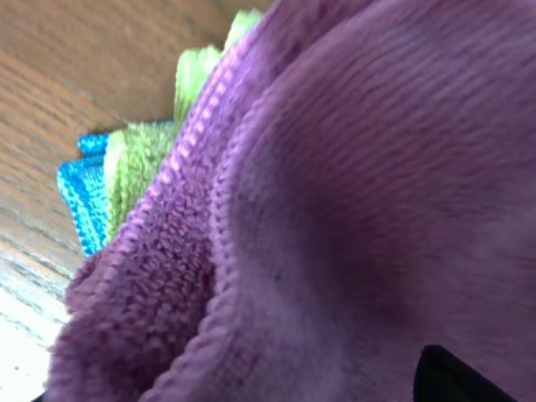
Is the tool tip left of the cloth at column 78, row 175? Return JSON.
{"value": false}
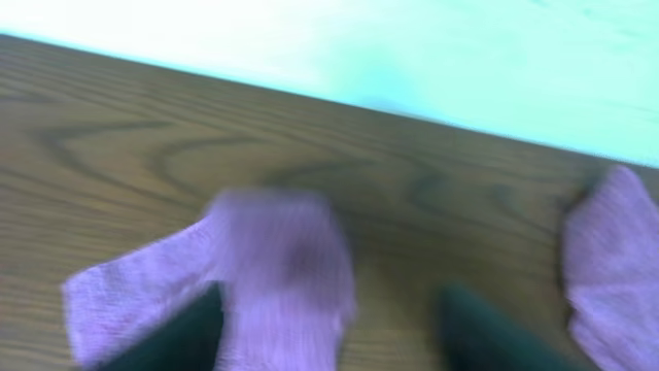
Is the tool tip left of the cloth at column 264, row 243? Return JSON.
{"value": false}
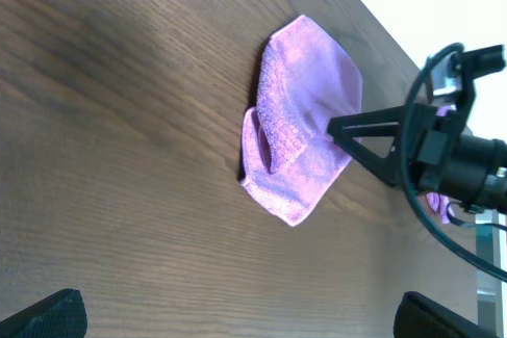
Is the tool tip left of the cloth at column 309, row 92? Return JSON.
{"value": true}
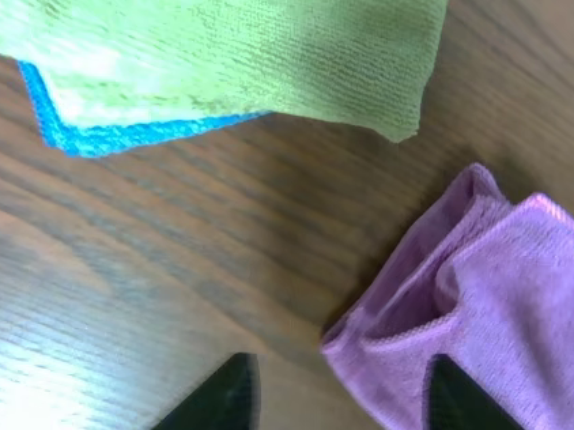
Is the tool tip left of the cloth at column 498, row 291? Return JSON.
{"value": true}
